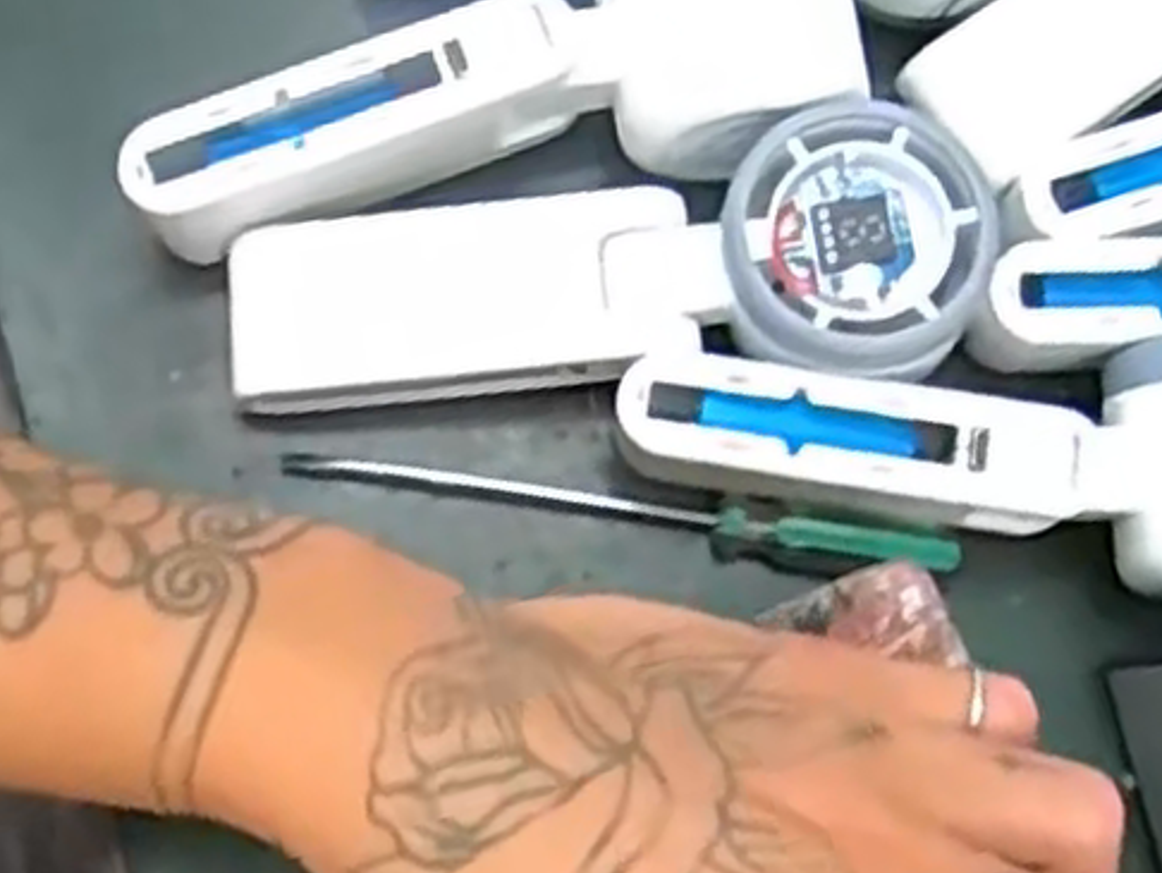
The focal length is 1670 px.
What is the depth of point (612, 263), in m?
0.344
